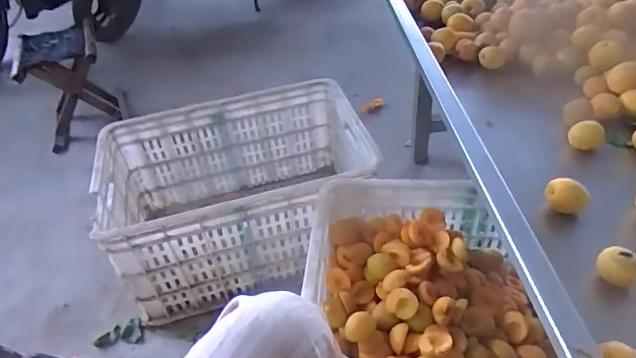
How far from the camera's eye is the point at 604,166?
61.2cm

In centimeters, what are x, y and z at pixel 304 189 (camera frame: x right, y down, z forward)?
(-2.4, 1.9, 79.1)

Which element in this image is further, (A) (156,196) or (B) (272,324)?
(A) (156,196)

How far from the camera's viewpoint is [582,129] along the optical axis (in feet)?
1.987

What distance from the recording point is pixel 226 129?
104.6 cm

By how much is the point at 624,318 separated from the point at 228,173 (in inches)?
34.29

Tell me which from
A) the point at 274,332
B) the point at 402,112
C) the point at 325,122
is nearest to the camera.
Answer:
the point at 274,332

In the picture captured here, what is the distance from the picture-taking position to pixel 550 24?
77.1cm

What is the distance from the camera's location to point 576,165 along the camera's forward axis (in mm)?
622

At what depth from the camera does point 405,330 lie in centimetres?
65.5

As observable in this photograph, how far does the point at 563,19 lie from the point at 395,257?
49.8 centimetres

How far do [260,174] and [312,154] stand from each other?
141 millimetres

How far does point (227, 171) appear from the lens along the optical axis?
1.126m

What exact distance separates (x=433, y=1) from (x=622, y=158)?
1.638 ft

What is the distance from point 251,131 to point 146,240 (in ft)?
1.283

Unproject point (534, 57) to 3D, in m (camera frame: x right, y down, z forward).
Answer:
(0.356, -0.200, 0.751)

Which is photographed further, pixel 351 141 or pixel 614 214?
pixel 351 141

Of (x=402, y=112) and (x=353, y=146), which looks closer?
(x=353, y=146)

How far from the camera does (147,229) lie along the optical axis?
0.750 m

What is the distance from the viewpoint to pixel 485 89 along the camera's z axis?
0.792m

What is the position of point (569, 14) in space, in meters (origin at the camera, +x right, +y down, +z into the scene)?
(0.434, -0.284, 0.789)

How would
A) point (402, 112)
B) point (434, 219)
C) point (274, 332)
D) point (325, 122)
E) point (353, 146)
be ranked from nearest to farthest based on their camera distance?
point (274, 332)
point (434, 219)
point (353, 146)
point (325, 122)
point (402, 112)

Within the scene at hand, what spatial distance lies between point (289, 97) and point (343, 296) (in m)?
0.515
